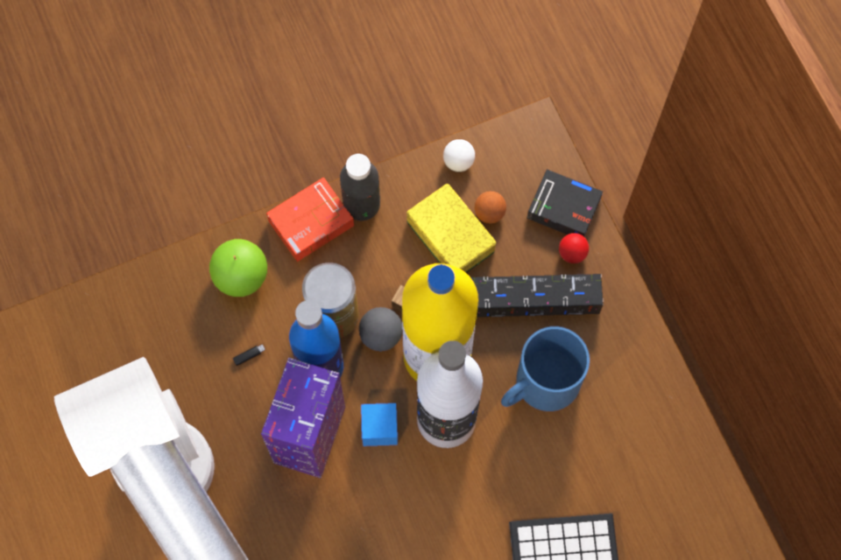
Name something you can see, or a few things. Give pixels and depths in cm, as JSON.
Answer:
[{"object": "ball", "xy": [490, 207], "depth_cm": 193.6}, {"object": "sponge", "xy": [450, 230], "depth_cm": 193.1}]

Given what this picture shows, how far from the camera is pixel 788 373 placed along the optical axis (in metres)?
2.222

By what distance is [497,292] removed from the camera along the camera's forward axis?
189.8cm

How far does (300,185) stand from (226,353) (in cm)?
89.0

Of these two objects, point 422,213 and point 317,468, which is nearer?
point 317,468

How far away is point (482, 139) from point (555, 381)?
1.168 ft

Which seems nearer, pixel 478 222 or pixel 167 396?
pixel 167 396

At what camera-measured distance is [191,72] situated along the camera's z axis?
9.300 ft

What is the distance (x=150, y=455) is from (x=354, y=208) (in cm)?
58.5

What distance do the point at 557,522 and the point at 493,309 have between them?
0.935 feet

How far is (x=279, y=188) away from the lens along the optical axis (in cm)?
275.6

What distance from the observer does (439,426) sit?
5.801ft

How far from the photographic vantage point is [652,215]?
2566 millimetres

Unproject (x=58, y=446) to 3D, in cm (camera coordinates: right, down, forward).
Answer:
(-46.2, 21.3, 187.1)

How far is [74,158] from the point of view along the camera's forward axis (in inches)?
109.22

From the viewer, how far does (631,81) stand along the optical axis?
9.291 feet

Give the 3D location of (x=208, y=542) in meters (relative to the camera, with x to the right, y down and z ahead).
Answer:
(-0.214, 0.266, 1.479)

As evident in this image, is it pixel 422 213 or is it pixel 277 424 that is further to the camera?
pixel 422 213
